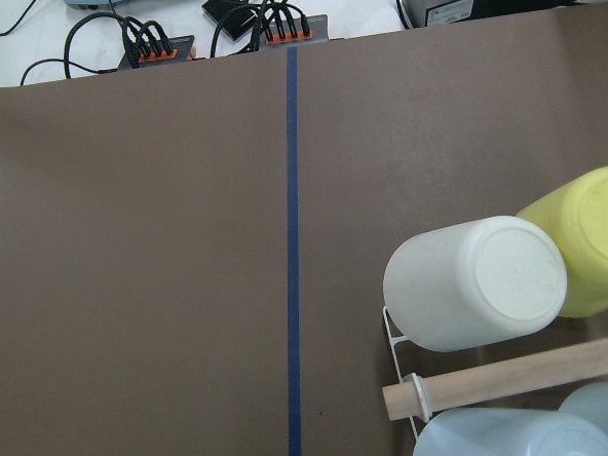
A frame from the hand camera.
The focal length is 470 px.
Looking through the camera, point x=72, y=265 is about 0.446 m away.
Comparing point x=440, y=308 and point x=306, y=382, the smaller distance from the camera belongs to point x=440, y=308.
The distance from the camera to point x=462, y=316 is 0.235 m.
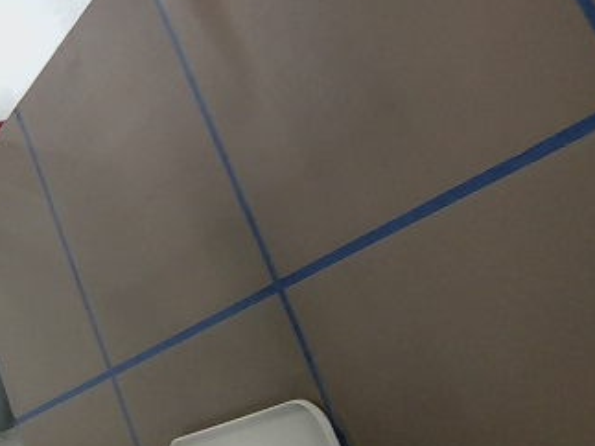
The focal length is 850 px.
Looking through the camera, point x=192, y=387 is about 0.997 m away.
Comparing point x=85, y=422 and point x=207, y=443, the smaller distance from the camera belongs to point x=207, y=443.
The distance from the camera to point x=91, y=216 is 1.087 m.
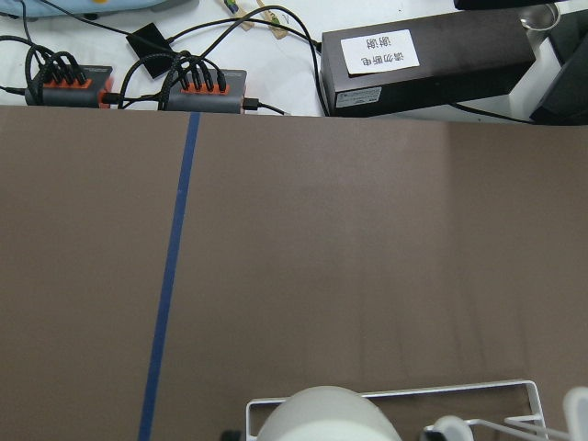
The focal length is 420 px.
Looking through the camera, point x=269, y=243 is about 0.384 m away.
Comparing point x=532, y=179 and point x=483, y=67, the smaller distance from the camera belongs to point x=532, y=179.
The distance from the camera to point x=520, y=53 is 0.472 m.
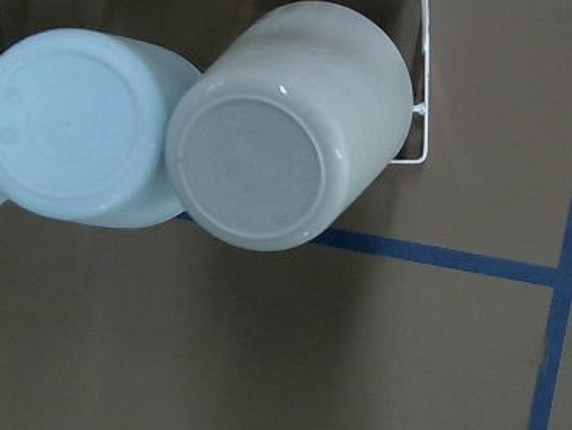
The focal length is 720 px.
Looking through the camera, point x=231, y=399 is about 0.393 m away.
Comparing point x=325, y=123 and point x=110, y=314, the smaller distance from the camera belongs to point x=325, y=123.
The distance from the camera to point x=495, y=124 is 0.354 m.
